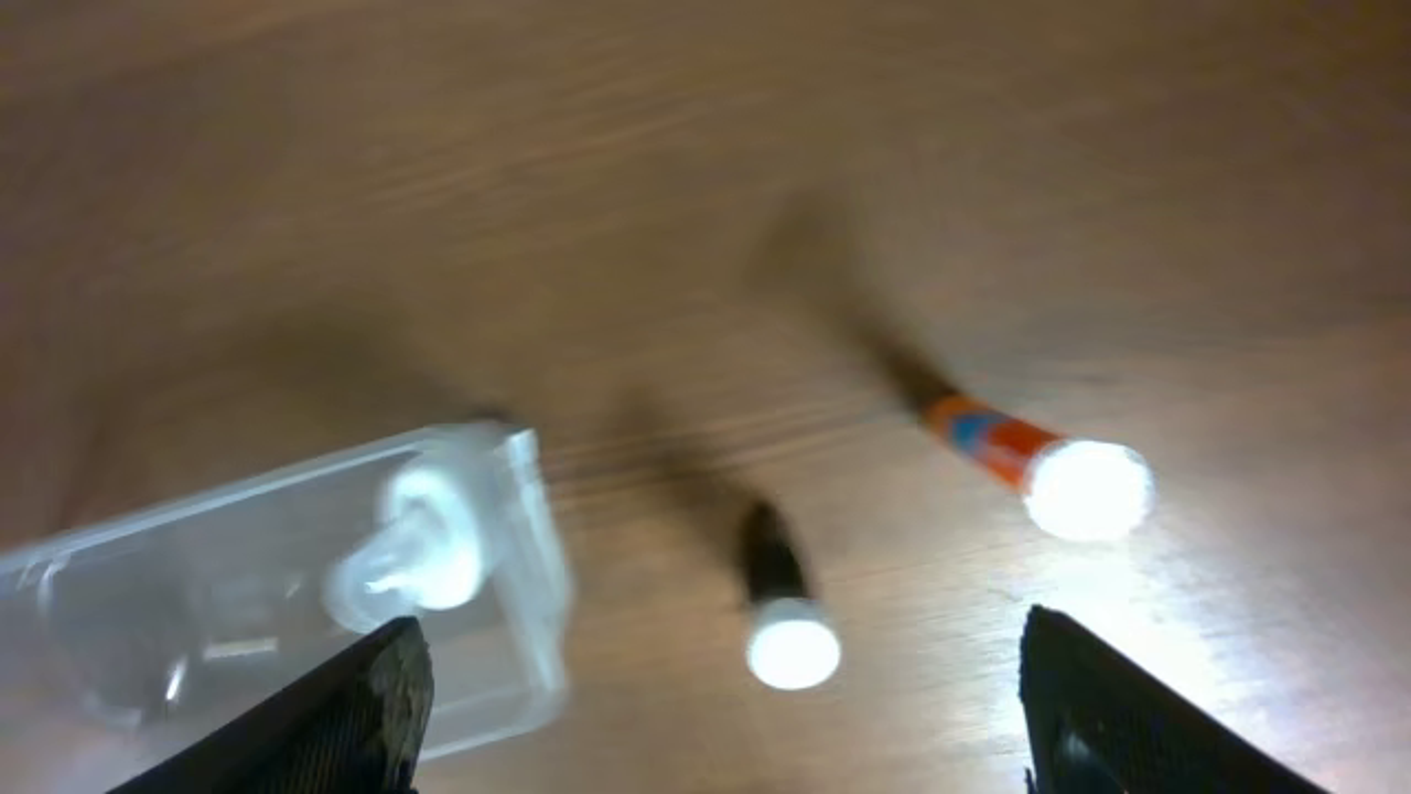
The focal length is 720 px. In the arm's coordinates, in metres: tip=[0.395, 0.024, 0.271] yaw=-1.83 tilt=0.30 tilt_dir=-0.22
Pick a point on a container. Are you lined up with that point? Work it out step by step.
Container: at (188, 603)
Going straight down, the gripper lands at: (708, 395)
Offset right in the picture ≈ -0.290 m
Offset up in the picture ≈ -0.120 m
Picture right, in the arm's axes = (cos(yaw), sin(yaw)) = (cos(-1.83), sin(-1.83)) = (-0.256, -0.967)
Picture up, in the arm's axes = (-sin(yaw), cos(yaw)) = (0.967, -0.256)
Move = offset right × picture right + offset up × picture up = -0.290 × (-0.256, -0.967) + (-0.120) × (0.967, -0.256) = (-0.042, 0.311) m
Target = tip + move = (0.395, 0.024) + (-0.042, 0.311) = (0.353, 0.335) m
Distance to move = √((-0.042)² + 0.311²) = 0.314 m
Lined up (within 0.02 m)? 0.314 ≥ 0.02, so no
